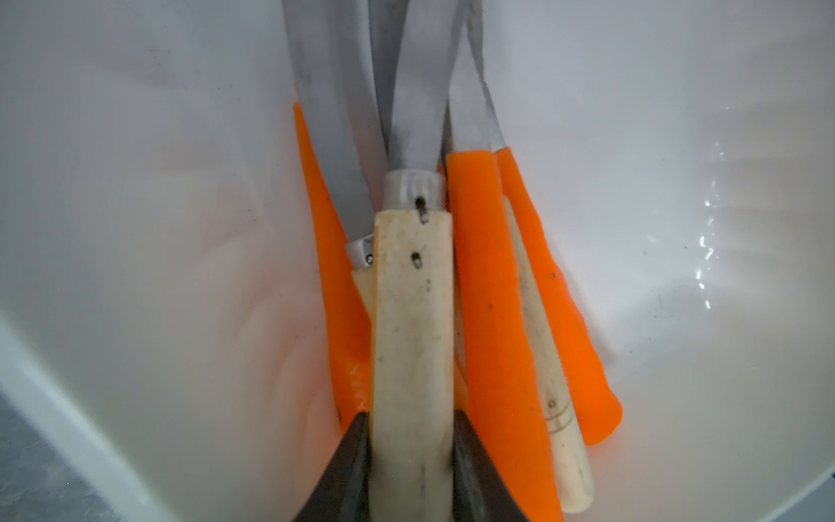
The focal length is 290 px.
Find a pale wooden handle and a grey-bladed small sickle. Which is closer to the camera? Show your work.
Pale wooden handle: at (572, 468), depth ≈ 11.6 cm
Grey-bladed small sickle: at (308, 62), depth ≈ 8.2 cm
Depths: 8.2 < 11.6
Closer to the camera: grey-bladed small sickle
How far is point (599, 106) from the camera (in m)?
0.13
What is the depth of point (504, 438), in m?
0.08
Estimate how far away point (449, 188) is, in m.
0.08
